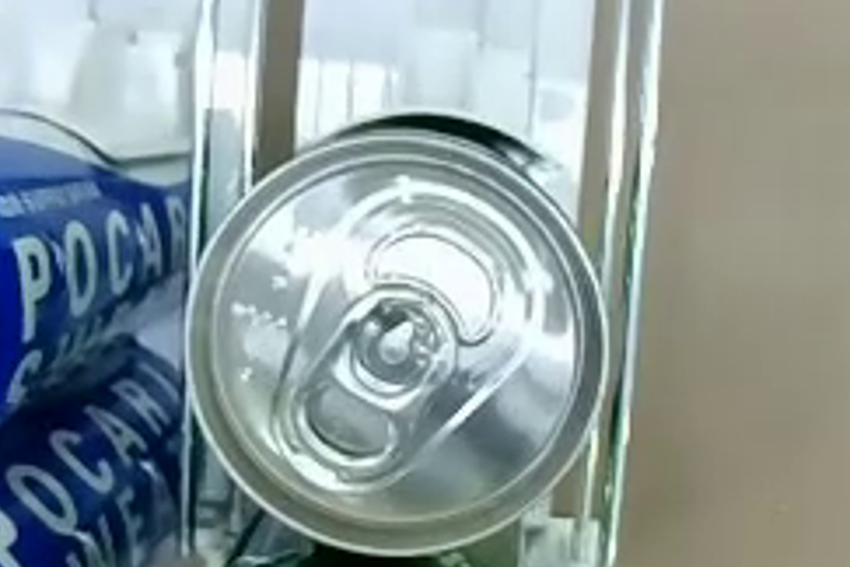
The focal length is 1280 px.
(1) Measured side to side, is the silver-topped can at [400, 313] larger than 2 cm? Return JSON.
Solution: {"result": true}
